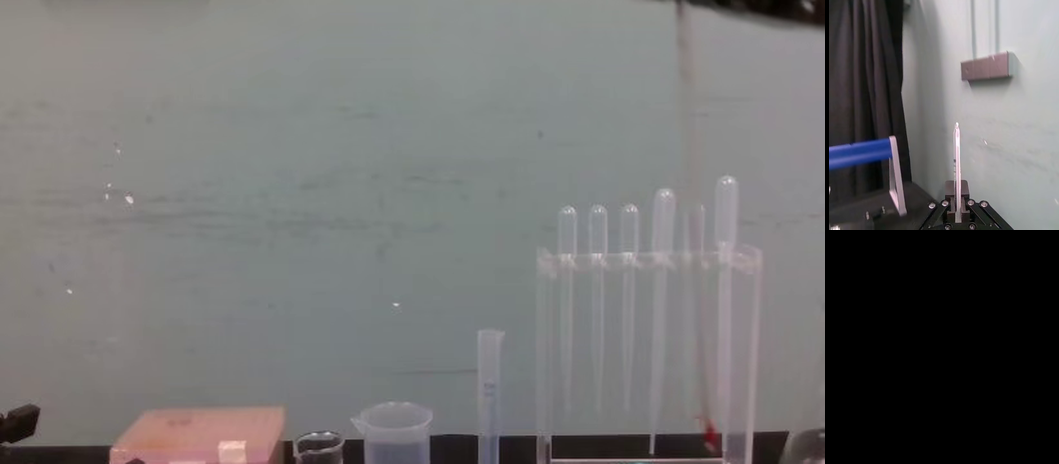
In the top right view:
What's farther from the viewpoint: the surface at <959, 57> or the surface at <938, 131>? -> the surface at <938, 131>
Any idea how far the surface at <914, 171> is from the surface at <959, 57> (centimeters)? -> about 106.7 centimetres
how far away is the surface at <941, 117> from the camera in this shot
Answer in centimeters. -> about 116.6 centimetres
Estimate the distance that separates the surface at <900, 223> and the surface at <938, 131>. Answer in centimeters. -> about 64.2 centimetres
Tell me how far it is between the surface at <941, 117> and the surface at <1015, 16>. Answer in centimeters. -> about 67.1 centimetres
Find the depth of the surface at <914, 171>. Answer in centimeters. -> about 160.6 centimetres
Tell me the distance from the viewpoint to the surface at <1015, 16>. Answer in centimeters. -> about 68.6 centimetres
Measured from the camera, is the surface at <900, 223> farther than the surface at <921, 67>? (Y/N) -> N
